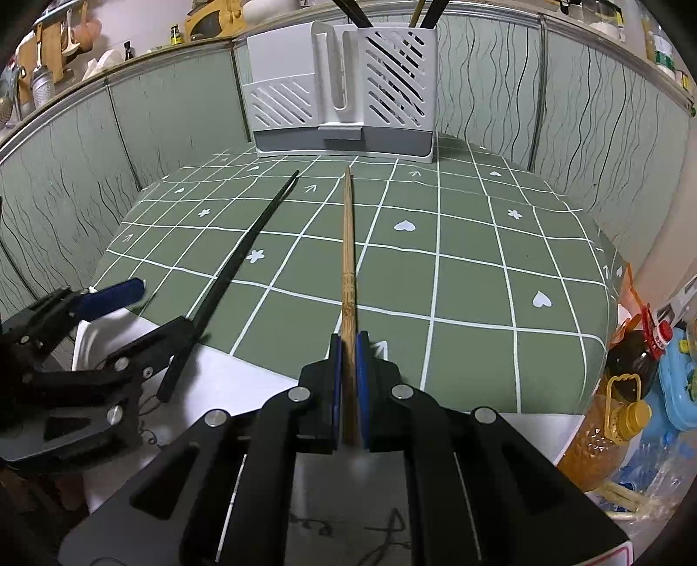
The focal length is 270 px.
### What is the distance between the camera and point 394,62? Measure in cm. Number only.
20.9

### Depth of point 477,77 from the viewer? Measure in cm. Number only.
40.0

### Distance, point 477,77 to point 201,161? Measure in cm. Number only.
57.5

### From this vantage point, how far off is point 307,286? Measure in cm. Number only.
15.9

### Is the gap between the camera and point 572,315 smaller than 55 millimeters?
No.

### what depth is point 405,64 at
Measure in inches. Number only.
8.1

